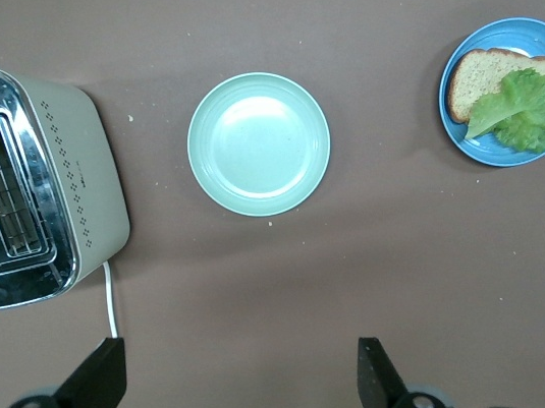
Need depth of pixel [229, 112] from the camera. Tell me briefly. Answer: The z-distance from the camera to pixel [229, 112] is 21.8 inches.
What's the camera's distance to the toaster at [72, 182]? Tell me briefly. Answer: The toaster at [72, 182] sits 17.0 inches from the camera.
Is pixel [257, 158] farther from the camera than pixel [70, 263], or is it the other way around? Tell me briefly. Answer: Of pixel [257, 158] and pixel [70, 263], the camera is farther from pixel [257, 158].
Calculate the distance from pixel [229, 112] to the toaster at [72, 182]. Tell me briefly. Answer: From pixel [229, 112] to the toaster at [72, 182] it is 9.0 inches.
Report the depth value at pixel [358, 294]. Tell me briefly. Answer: The distance between the lens and pixel [358, 294] is 24.1 inches.
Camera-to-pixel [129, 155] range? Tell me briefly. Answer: The camera is separated from pixel [129, 155] by 22.5 inches.
